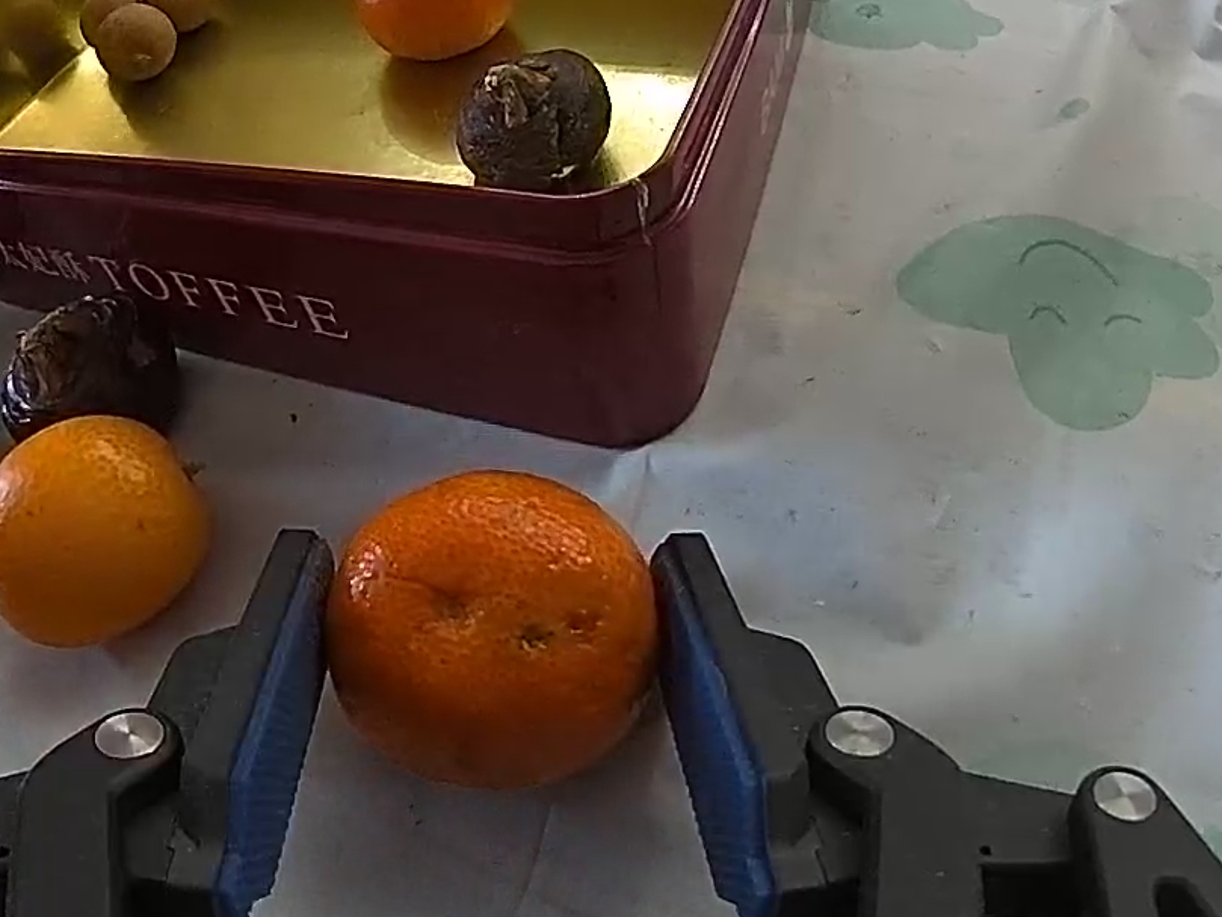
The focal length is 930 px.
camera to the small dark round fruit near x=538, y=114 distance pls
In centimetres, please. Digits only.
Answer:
18.6
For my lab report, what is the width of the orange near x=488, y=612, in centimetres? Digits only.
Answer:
3.9
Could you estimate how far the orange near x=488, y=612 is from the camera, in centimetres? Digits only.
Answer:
9.8
